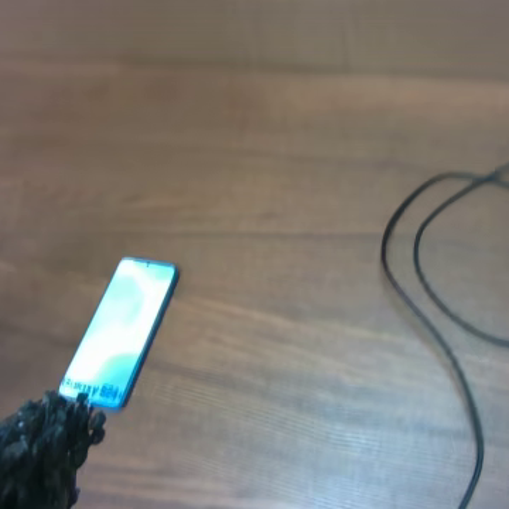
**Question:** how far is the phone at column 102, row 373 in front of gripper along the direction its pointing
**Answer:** 11.5 inches

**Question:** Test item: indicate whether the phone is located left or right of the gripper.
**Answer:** Left

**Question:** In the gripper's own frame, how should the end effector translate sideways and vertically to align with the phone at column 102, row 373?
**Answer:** Left: 8.3 inches, down: 9.0 inches

